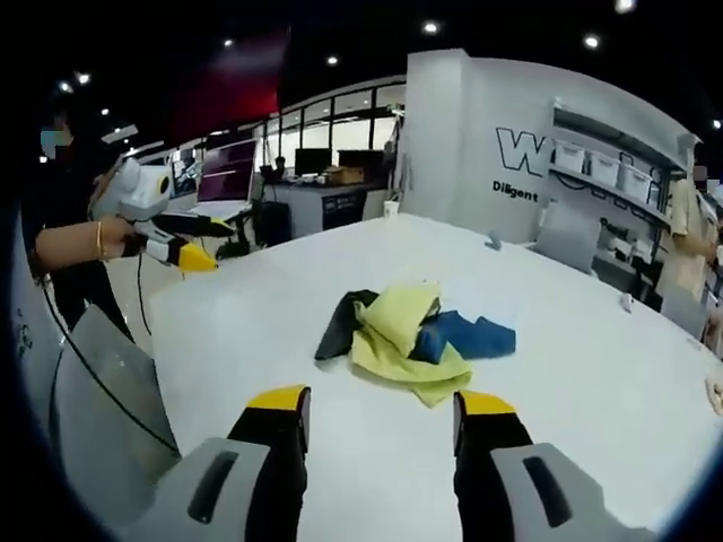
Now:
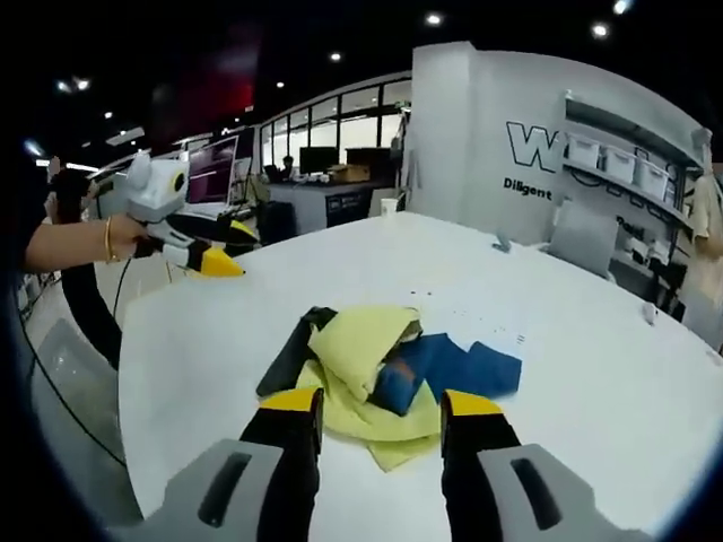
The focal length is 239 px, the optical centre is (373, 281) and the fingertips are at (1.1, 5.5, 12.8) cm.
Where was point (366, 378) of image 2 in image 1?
[409, 338]
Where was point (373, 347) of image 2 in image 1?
[412, 314]
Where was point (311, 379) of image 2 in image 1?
[361, 345]
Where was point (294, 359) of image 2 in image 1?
[344, 331]
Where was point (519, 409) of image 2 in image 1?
[517, 370]
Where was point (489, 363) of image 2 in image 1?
[491, 331]
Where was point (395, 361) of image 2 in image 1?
[428, 326]
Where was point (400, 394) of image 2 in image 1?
[434, 348]
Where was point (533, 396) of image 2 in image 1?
[527, 362]
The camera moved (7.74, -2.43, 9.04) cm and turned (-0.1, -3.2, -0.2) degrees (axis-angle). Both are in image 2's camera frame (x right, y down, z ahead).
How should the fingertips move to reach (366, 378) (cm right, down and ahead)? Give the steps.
Match in image 1: (409, 338)
Lens distortion: small
With the camera's turn undone = (409, 338) rotated by (0.1, 3.2, 0.2) degrees = (423, 338)
Disparity in x = 423 - 366 = 57 px
Pixels from centre = 423 - 373 = 50 px
Depth = (focal length * move right - pixels from centre * move ahead) / disparity = (239 * 7.74 - 50 * 9.04) / 57 = (1849.86 - 452) / 57 = 1397.86 / 57 = 24.5 cm
Right of the camera: about -0.8 cm
Down from the camera: about 10.6 cm
Offset = (right, down, depth) - fingertips = (-0.8, 10.6, 24.5) - (1.1, 5.5, 12.8) = (-1.9, 5.1, 11.7) cm
Between the fingers? no
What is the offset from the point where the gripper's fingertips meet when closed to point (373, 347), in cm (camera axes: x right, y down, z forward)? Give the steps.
Match in image 1: (412, 314)
Lens distortion: small
With the camera's turn undone = (412, 314) rotated by (0.1, 3.2, 0.2) degrees = (426, 314)
Disparity in x = 426 - 373 = 53 px
Pixels from centre = 426 - 373 = 53 px
Depth = (focal length * move right - pixels from centre * move ahead) / disparity = (239 * 7.74 - 53 * 9.04) / 53 = (1849.86 - 479.12) / 53 = 1370.74 / 53 = 25.9 cm
Right of the camera: about 0.0 cm
Down from the camera: about 7.3 cm
Offset = (right, down, depth) - fingertips = (0.0, 7.3, 25.9) - (1.1, 5.5, 12.8) = (-1.1, 1.8, 13.1) cm
Between the fingers? no
